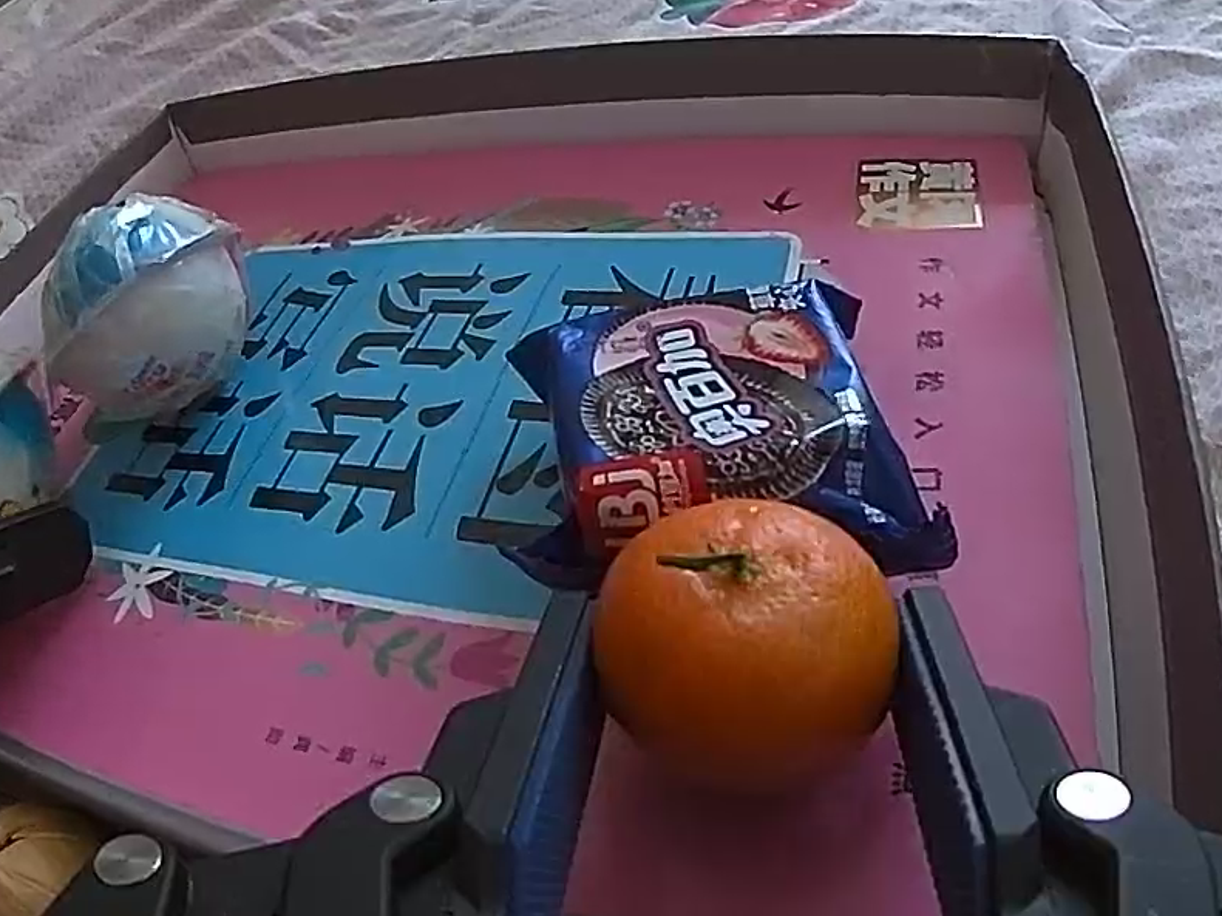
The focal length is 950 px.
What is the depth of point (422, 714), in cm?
14.0
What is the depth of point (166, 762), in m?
0.13
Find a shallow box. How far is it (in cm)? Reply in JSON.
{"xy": [1165, 468], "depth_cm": 13.5}
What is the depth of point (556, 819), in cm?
8.3
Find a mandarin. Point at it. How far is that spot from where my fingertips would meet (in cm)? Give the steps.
Where the fingertips would meet: pixel (761, 635), depth ≈ 12.9 cm
Mandarin: pixel (748, 646), depth ≈ 9.8 cm
Ahead = object depth - fingertip depth = 9.8 - 12.9 = -3.1 cm
Right of the fingertips ≈ -0.2 cm
Down from the fingertips ≈ -0.8 cm
Total distance = sqrt(ahead^2 + right^2 + down^2) = sqrt((-3.1)^2 + (-0.2)^2 + (-0.8)^2) = 3.2 cm
